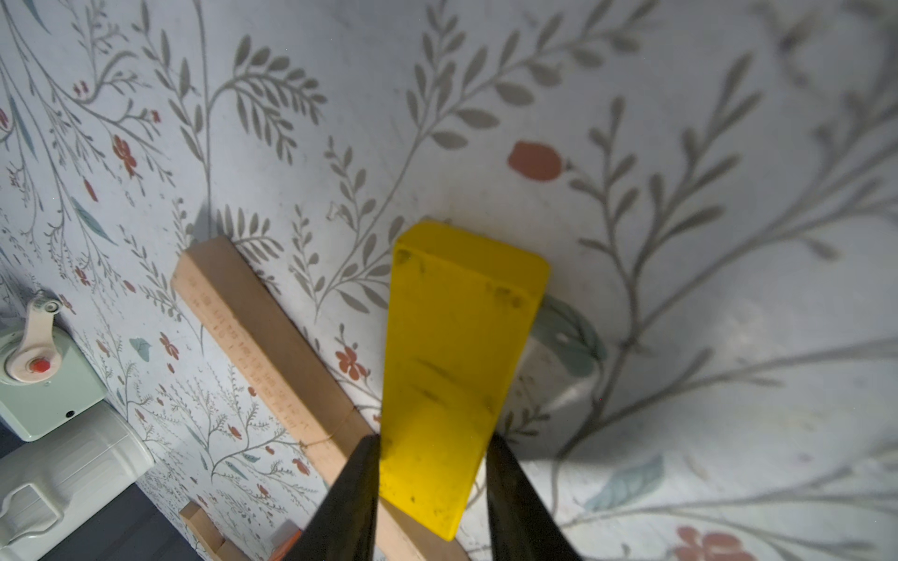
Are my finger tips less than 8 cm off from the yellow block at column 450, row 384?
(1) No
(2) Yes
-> 2
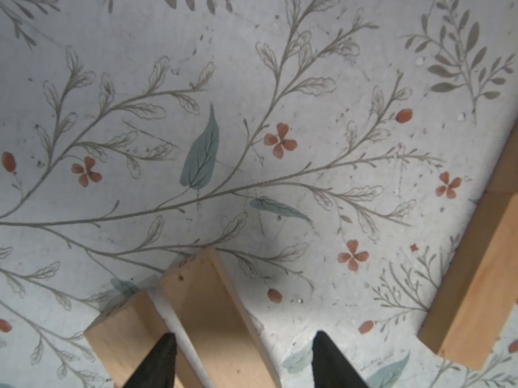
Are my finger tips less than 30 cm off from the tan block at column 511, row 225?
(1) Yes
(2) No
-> 1
